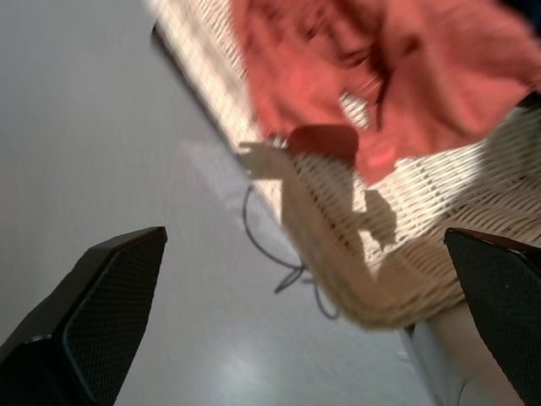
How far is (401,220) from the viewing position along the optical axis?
0.804ft

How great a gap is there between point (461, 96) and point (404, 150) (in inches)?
2.12

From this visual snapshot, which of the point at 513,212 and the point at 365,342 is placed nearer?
the point at 513,212

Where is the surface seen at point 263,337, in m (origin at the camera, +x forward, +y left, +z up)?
(0.635, 0.009, -0.252)

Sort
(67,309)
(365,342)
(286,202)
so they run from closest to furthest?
(67,309) < (286,202) < (365,342)

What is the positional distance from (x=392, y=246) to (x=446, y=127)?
9.1cm

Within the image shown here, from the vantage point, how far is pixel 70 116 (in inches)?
27.01

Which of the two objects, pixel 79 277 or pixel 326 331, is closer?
pixel 79 277

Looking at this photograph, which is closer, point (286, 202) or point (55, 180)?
point (286, 202)

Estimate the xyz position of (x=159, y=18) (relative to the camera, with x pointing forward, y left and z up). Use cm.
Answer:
(21.5, 7.1, 12.3)

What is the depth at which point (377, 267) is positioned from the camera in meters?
0.23

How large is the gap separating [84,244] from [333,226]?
63.3 centimetres

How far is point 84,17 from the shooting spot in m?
0.67

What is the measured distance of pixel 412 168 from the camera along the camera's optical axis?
251mm

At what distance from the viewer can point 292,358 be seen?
62.6cm

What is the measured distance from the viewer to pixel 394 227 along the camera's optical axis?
9.61 inches

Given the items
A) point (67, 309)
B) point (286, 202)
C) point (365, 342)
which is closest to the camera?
point (67, 309)

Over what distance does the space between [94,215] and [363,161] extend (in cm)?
61.8

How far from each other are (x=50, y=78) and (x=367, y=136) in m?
0.73

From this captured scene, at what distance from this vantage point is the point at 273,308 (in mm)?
628

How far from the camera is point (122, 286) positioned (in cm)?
8.3

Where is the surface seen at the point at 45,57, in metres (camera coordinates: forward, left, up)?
(0.691, 0.472, 0.315)

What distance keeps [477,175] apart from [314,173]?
4.82 inches
